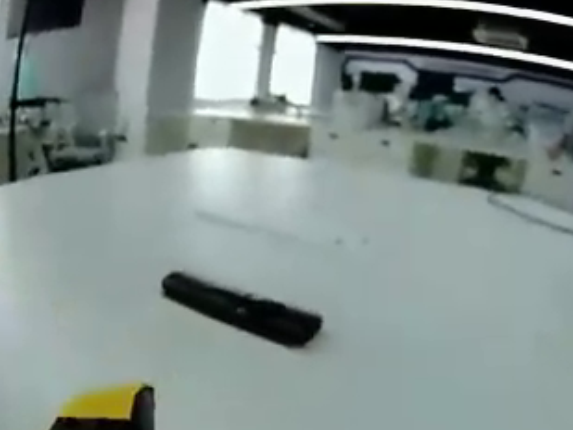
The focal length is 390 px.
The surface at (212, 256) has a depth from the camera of 17.8 inches.
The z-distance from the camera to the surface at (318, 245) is 19.8 inches.
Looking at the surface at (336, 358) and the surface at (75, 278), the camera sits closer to the surface at (336, 358).
